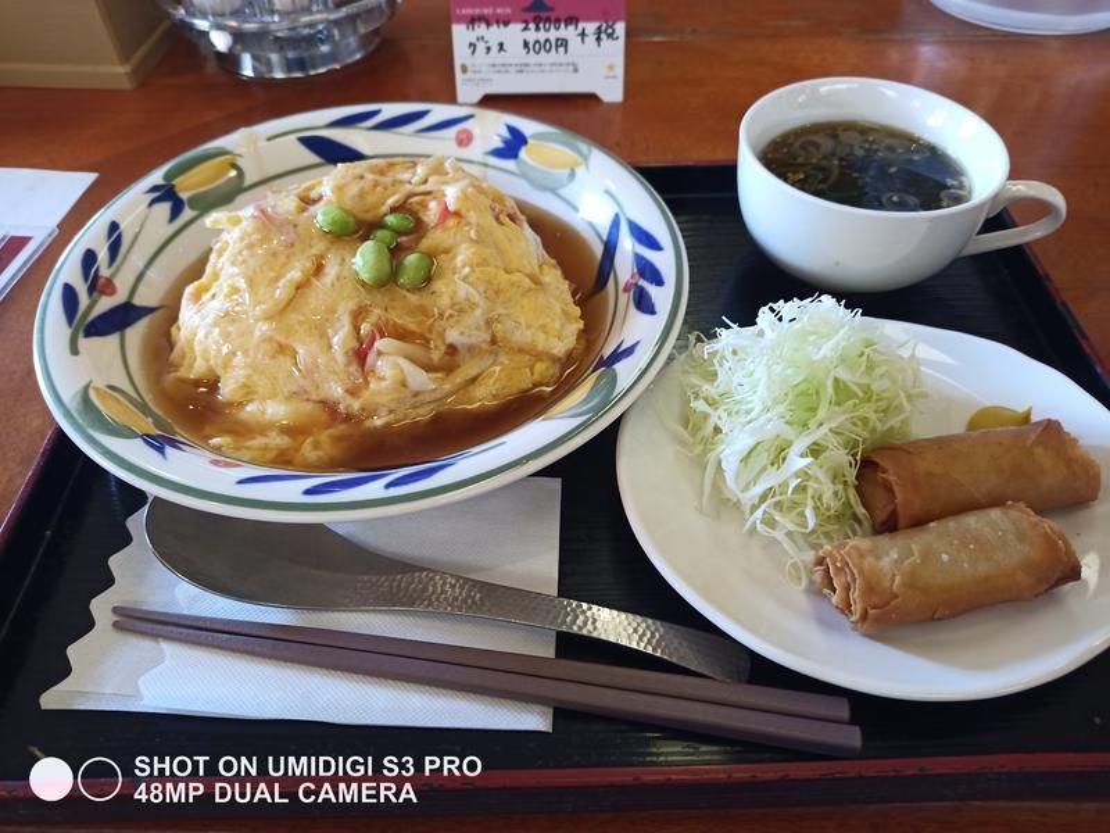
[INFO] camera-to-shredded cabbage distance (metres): 0.35
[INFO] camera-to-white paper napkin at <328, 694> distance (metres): 0.29
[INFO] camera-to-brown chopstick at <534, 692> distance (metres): 0.28
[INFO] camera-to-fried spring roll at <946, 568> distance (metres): 0.29
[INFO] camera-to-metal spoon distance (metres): 0.31
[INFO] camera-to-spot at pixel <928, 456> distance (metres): 0.32
